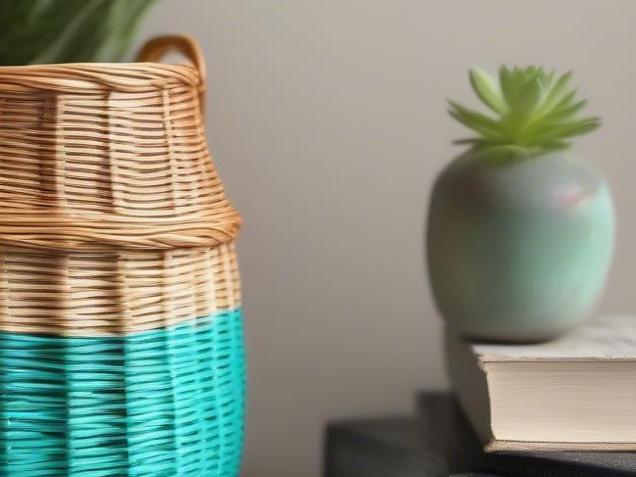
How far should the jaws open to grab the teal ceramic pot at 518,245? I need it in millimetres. 101 mm or so.
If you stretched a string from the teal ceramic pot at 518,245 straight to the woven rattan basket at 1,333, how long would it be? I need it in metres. That's roughly 0.271 m.
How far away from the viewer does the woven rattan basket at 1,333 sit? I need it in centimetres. Looks like 77.9 cm.
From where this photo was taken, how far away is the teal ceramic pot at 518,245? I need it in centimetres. 87.6 cm or so.
